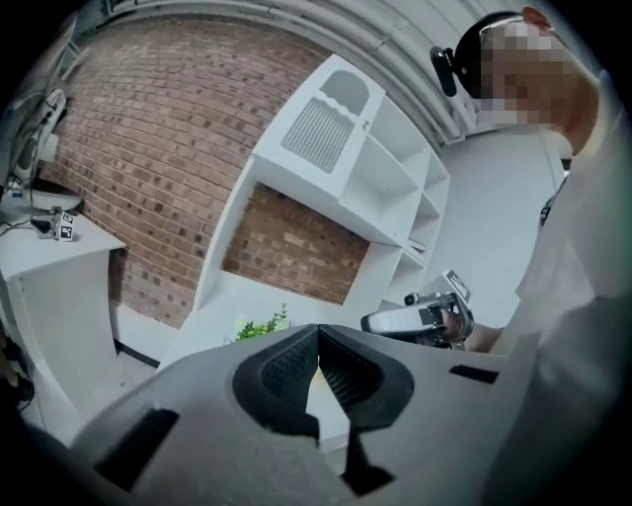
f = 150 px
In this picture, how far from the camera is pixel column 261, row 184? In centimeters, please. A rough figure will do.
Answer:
Depth: 66 centimeters.
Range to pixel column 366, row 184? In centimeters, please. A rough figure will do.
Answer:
It's roughly 78 centimeters from the lens.
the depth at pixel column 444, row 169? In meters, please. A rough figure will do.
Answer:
Maybe 0.71 meters.
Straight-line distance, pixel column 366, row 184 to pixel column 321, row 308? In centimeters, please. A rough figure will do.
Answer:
About 75 centimeters.
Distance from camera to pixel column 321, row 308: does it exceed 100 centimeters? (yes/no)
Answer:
No.
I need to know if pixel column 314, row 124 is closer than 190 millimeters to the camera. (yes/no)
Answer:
No.
